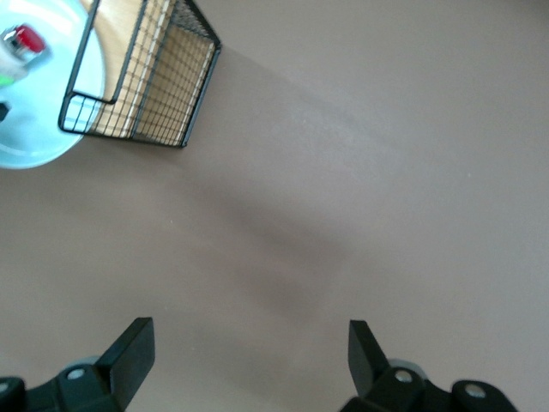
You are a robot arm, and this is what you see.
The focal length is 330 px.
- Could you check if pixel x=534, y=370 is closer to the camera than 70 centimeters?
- Yes.
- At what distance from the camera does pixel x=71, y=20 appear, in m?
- 0.310 meters.
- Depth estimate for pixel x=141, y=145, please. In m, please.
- 0.488 meters.
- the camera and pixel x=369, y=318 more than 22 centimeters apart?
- Yes.
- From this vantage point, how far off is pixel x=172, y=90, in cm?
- 38.4 centimeters.
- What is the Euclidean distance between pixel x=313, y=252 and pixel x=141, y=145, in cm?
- 29.8 centimeters.
